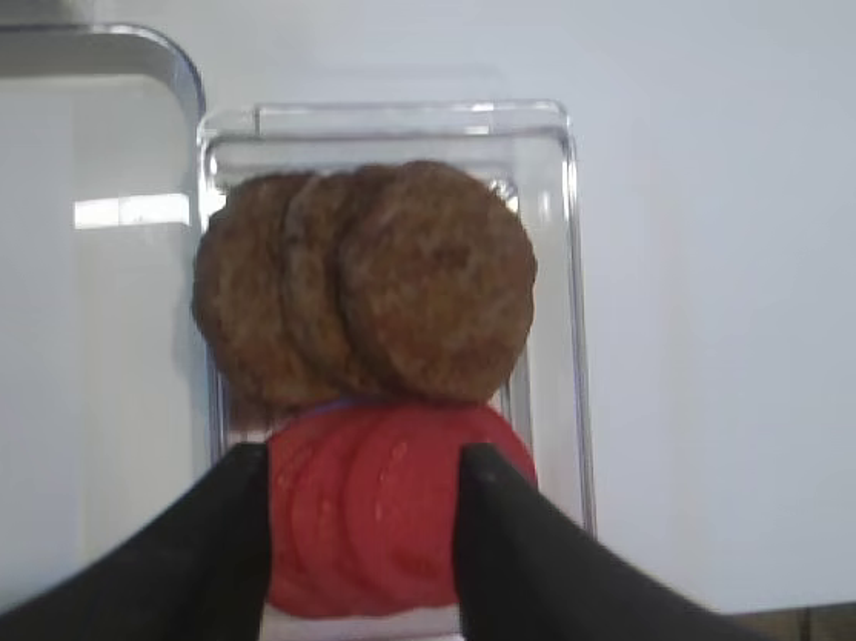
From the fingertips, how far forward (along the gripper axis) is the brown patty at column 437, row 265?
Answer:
5.9 in
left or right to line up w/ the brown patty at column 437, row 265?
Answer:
right
